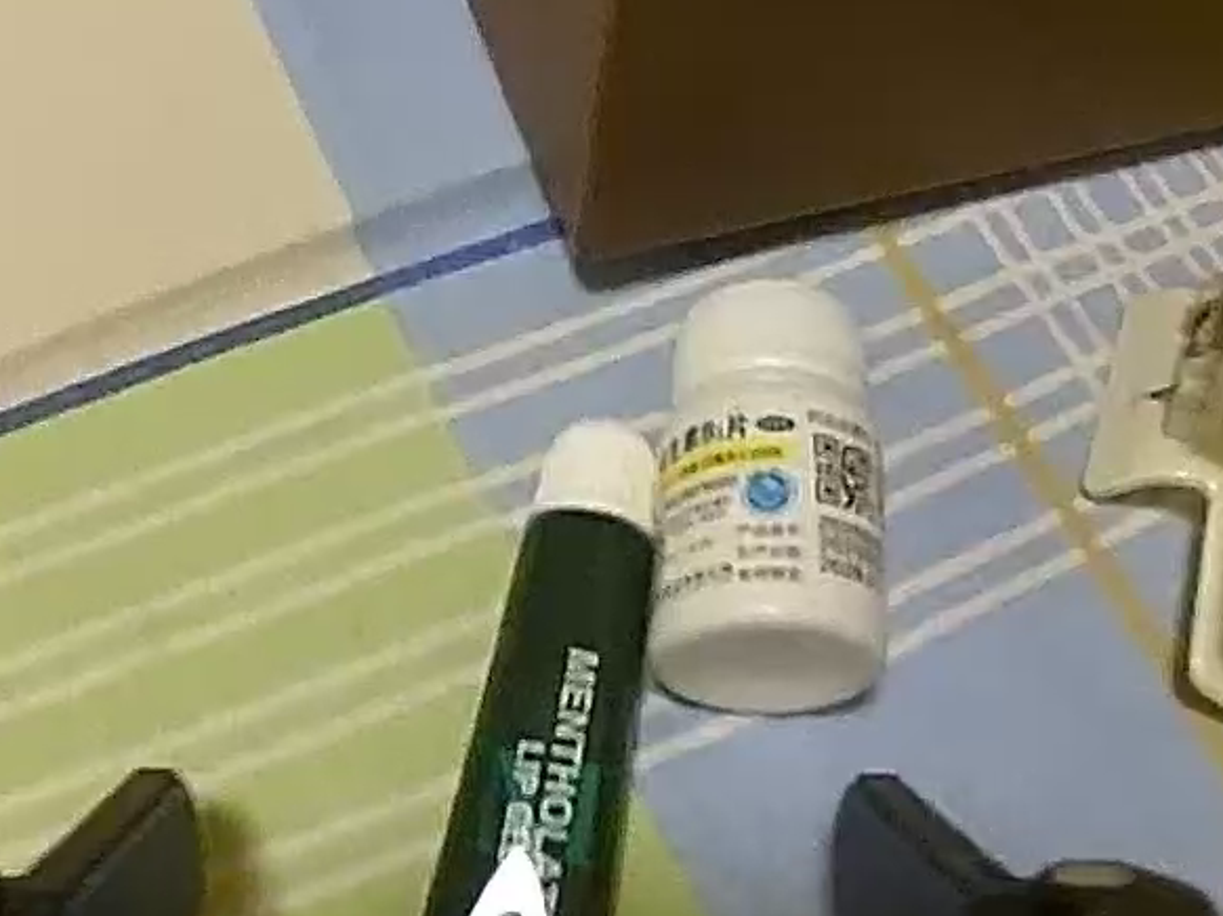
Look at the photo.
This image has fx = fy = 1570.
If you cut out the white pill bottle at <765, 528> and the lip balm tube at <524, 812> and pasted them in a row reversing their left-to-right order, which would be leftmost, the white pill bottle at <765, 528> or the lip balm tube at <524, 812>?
The white pill bottle.
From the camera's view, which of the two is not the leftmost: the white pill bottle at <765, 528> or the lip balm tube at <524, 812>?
The white pill bottle.
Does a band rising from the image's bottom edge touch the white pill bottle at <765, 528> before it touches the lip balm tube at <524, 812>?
No.
